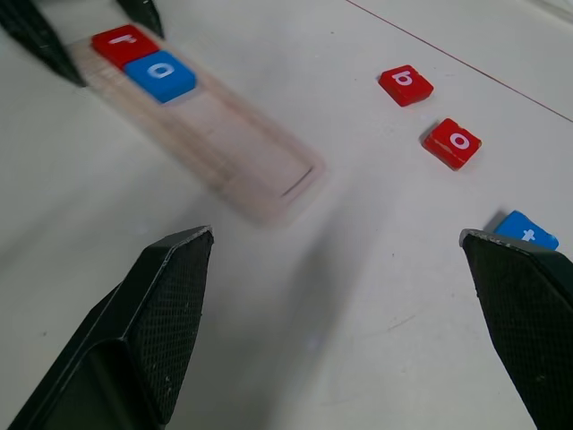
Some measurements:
Operator: Camera-to-point at (280, 146) range?
A: 0.07m B: 0.12m C: 0.21m
Robot: C
Operator: Tell me: the point at (83, 241) or the point at (354, 89), which is nearer the camera?
A: the point at (354, 89) B: the point at (83, 241)
Robot: B
Operator: What's the range from the camera to the point at (150, 226)?
A: 0.30m B: 0.09m C: 0.17m
Robot: C
Operator: Would the point at (500, 220) be more than 0.3m from the camera in this shot?
A: No B: Yes
Robot: A
Operator: Work out how far the point at (350, 221) is from the camera's viewpoint.
A: 0.19m B: 0.02m C: 0.05m D: 0.09m
Robot: A
